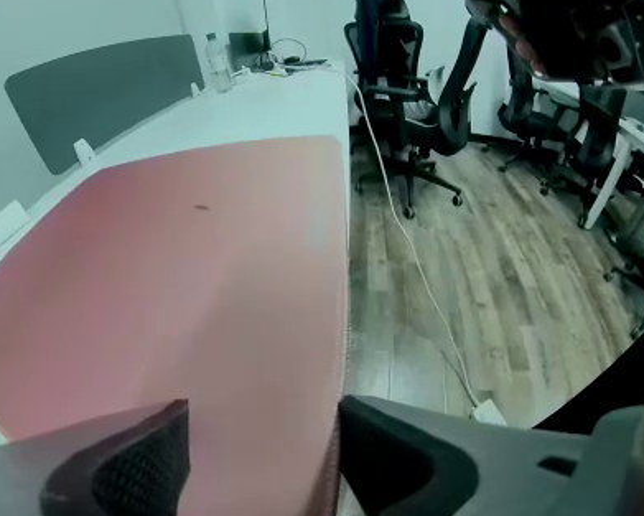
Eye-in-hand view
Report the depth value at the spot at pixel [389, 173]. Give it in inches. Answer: 69.5
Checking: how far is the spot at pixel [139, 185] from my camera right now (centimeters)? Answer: 26.1
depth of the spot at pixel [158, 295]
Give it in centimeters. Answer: 14.1
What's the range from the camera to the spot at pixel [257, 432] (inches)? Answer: 3.5
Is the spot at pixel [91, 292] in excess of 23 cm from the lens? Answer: no
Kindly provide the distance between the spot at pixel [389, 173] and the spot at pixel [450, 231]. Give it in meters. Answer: 0.616
